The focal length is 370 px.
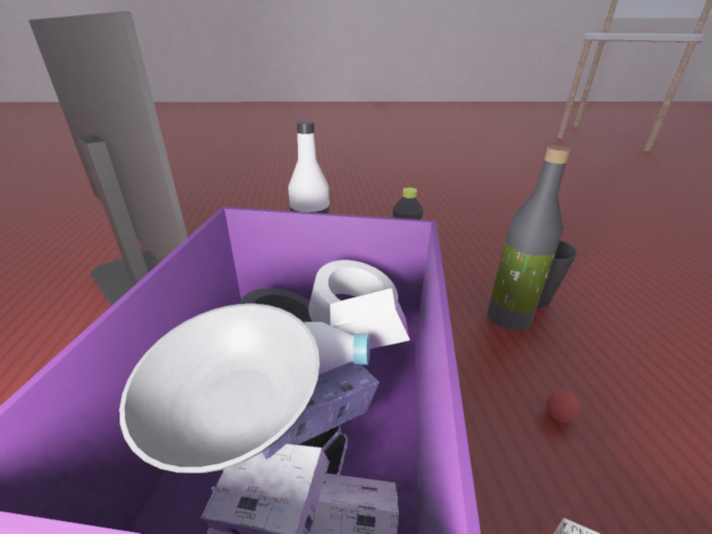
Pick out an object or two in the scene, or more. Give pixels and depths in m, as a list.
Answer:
- bottle (529, 248): 0.561 m
- monitor (120, 140): 0.526 m
- box (269, 493): 0.305 m

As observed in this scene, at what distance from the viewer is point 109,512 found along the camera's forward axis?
0.339 metres

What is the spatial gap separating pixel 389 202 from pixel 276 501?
3.062ft

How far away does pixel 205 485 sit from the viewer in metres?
0.411

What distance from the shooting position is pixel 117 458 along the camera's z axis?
1.129 ft

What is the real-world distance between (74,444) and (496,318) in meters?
0.591

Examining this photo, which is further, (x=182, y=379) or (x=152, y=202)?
(x=152, y=202)

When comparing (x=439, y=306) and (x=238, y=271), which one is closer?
(x=439, y=306)

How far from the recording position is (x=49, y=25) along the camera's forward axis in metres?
0.586

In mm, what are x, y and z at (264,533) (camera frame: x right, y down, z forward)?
(-71, 208, 289)

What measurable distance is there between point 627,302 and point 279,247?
66.7cm

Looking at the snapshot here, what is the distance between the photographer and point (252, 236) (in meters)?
0.538

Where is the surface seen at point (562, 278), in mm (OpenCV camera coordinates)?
(366, 20, 657)

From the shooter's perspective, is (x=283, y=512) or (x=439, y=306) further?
(x=439, y=306)

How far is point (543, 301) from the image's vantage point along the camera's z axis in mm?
685

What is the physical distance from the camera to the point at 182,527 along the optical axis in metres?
0.375

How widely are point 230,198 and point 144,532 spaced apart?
92.4 cm

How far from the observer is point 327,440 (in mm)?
438
